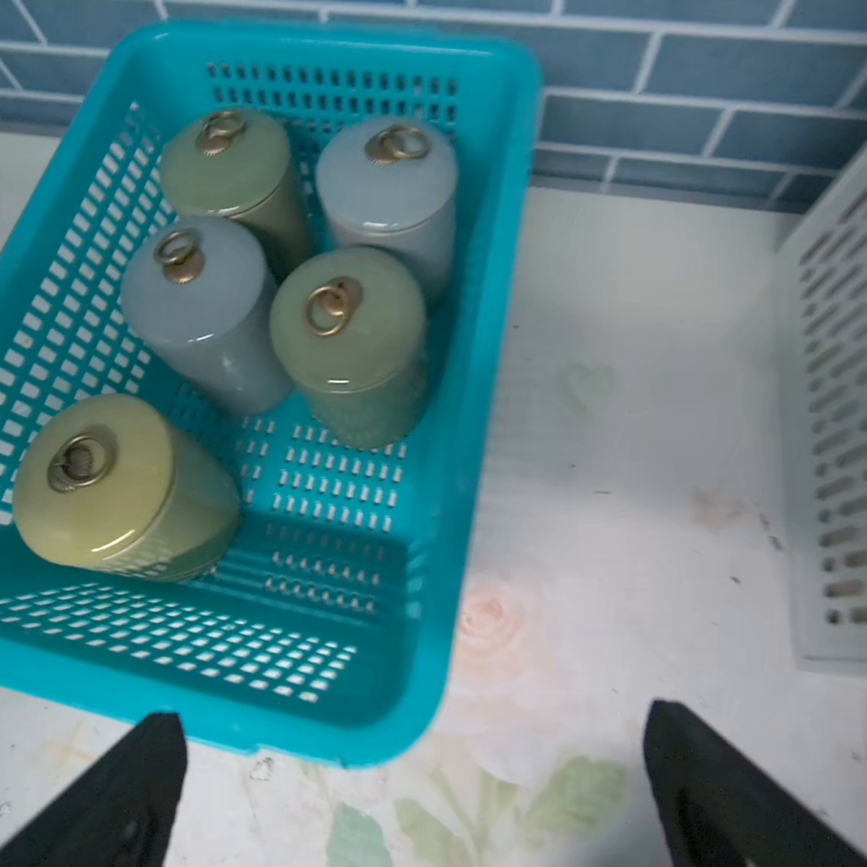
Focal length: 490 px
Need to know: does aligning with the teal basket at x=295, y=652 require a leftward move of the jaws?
yes
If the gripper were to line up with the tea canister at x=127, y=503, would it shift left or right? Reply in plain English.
From the hand's current position, the tea canister at x=127, y=503 is to the left.
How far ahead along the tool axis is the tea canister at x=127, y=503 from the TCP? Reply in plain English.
For the fingertips to be even with the tea canister at x=127, y=503, the arm must advance 4.9 inches.
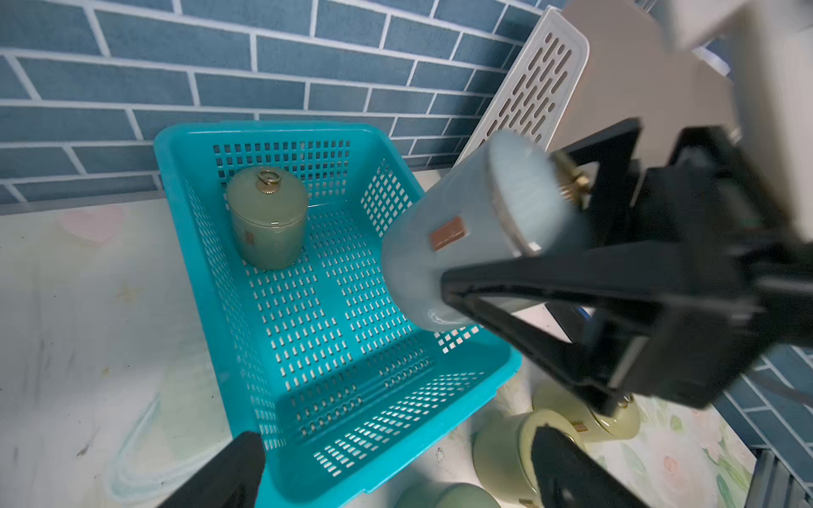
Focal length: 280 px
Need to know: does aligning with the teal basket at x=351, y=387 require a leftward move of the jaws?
yes
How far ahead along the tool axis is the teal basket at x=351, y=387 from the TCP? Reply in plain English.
For the fingertips to be even with the teal basket at x=351, y=387, the arm must advance 6.8 inches.
